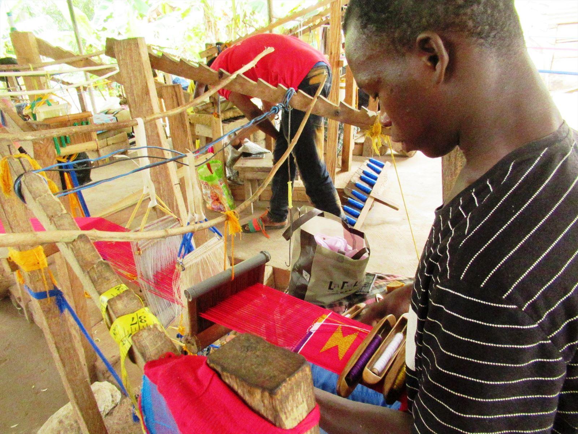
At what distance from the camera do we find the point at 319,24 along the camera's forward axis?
4.16 m

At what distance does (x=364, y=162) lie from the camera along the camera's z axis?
4.54 m

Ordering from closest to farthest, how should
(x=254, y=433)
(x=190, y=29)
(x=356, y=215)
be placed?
(x=254, y=433) → (x=356, y=215) → (x=190, y=29)

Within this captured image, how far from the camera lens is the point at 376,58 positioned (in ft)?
2.19

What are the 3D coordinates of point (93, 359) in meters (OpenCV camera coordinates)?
(-1.18, 0.86, 2.09)

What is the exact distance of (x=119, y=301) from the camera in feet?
2.21

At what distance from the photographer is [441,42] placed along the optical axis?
1.89 ft

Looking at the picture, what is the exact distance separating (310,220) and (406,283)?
758 millimetres

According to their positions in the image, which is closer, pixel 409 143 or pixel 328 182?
pixel 409 143

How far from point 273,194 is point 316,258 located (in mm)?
1530

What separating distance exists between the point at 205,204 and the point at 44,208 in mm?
3079

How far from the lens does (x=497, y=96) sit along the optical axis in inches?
23.7

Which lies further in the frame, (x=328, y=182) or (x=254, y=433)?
(x=328, y=182)

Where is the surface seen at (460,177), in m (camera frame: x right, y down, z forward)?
(0.39, -0.09, 0.78)

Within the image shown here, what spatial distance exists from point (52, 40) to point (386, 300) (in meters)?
10.2

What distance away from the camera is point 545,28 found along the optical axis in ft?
30.2

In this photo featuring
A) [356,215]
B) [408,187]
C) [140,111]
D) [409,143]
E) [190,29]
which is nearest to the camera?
[409,143]

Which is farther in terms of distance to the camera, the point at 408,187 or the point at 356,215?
the point at 408,187

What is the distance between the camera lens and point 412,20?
59 cm

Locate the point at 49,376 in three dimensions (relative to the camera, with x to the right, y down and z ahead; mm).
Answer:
(-1493, 993, 2162)

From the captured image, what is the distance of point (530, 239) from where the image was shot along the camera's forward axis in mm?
532

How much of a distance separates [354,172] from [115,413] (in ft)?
11.2

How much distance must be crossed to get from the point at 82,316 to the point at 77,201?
2.46 feet
